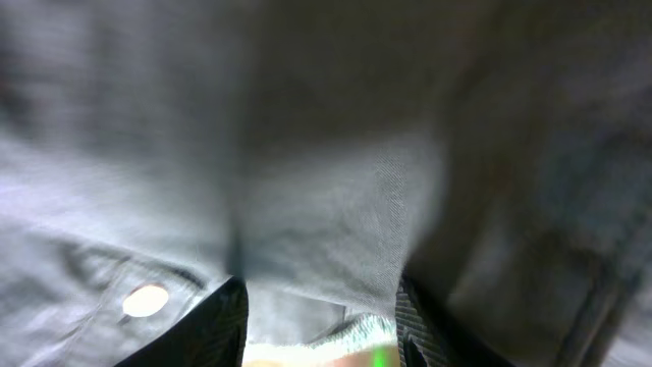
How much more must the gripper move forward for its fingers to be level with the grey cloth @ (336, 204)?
1.7 centimeters
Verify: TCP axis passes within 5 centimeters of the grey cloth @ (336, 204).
yes
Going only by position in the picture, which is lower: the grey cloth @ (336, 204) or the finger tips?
the finger tips
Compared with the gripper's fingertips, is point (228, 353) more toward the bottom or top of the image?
bottom
